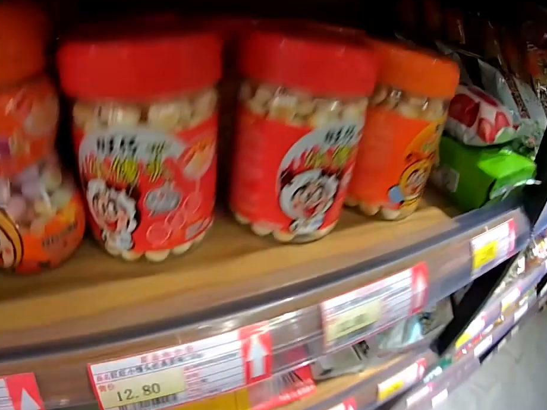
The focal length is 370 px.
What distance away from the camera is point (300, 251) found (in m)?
0.23

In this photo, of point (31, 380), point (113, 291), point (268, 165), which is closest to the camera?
point (31, 380)

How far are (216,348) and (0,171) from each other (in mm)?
139

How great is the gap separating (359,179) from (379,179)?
0.047 feet

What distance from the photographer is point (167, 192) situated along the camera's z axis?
0.569ft

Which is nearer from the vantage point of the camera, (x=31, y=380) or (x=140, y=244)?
(x=31, y=380)

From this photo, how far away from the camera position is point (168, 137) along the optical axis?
0.16 meters

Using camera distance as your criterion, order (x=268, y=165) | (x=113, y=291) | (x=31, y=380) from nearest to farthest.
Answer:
(x=31, y=380), (x=113, y=291), (x=268, y=165)

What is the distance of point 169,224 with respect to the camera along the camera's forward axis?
0.19m

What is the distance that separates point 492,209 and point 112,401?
1.091ft

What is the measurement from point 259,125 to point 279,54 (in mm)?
41

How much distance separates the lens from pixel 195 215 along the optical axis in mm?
196

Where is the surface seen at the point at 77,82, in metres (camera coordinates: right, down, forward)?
(-0.085, -0.056, 0.139)

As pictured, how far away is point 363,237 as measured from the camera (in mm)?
251

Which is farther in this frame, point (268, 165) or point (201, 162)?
point (268, 165)

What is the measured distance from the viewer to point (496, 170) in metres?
0.27

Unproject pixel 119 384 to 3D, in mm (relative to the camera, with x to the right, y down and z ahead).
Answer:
(-71, 88, 150)

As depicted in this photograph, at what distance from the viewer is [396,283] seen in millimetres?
235

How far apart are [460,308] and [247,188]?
405mm

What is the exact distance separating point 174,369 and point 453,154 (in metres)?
0.28

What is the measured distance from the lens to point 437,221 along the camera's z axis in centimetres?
28.5

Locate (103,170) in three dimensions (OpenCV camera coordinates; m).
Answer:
(-0.080, -0.017, 0.161)
